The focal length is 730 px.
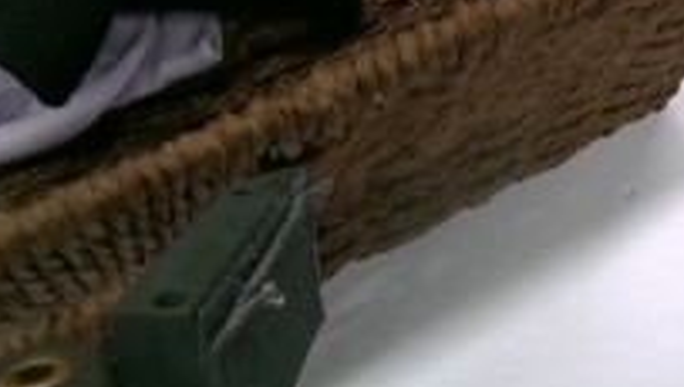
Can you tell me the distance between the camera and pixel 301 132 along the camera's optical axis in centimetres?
11.8

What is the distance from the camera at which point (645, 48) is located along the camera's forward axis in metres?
0.184

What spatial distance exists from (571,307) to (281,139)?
138 millimetres

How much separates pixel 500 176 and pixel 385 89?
0.104 m

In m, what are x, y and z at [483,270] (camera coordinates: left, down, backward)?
(-0.043, 0.024, -0.220)

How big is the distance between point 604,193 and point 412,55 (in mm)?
138

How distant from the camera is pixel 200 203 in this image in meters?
0.105

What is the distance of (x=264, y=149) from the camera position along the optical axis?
10.9cm

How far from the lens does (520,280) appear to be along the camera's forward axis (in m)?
0.219

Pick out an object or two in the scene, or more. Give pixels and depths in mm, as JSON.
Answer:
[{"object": "pale lilac cloth", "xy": [21, 112], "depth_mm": 221}]

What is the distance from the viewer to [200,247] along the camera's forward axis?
8.2cm

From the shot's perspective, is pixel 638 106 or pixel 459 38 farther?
pixel 638 106

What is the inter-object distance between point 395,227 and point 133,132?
8.4 centimetres

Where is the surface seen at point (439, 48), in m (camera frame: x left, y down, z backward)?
(-0.016, -0.024, -0.117)

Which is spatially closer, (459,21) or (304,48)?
(459,21)

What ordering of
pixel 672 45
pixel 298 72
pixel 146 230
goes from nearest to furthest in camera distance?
pixel 146 230 → pixel 672 45 → pixel 298 72

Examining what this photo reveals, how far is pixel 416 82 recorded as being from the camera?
11.9 cm

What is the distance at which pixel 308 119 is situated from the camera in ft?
0.373
